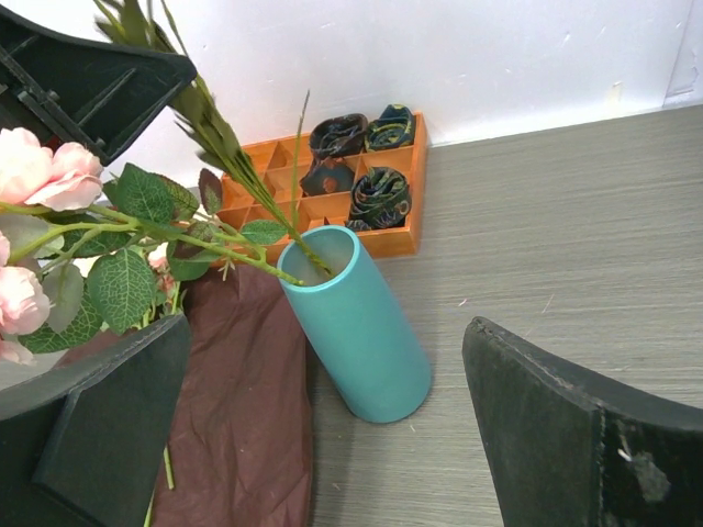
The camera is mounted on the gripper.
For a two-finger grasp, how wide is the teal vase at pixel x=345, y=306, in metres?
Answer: I'd say 0.083 metres.
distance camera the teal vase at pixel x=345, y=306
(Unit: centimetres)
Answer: Looks like 36.2 centimetres.
